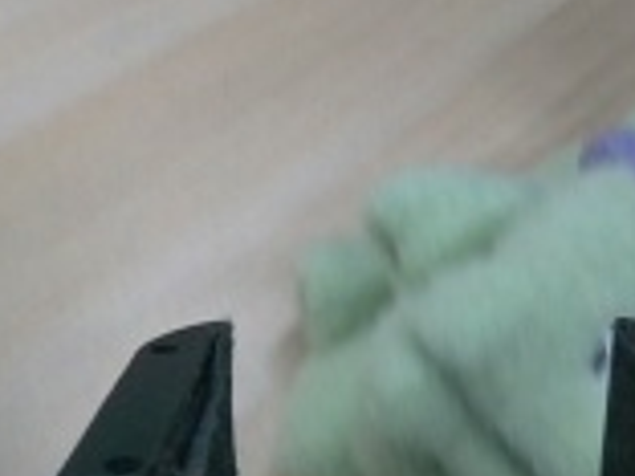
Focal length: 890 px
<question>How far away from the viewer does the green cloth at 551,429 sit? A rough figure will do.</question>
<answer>13 cm.</answer>
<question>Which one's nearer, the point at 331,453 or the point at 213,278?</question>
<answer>The point at 331,453.</answer>
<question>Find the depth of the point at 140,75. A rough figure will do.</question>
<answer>21 cm.</answer>
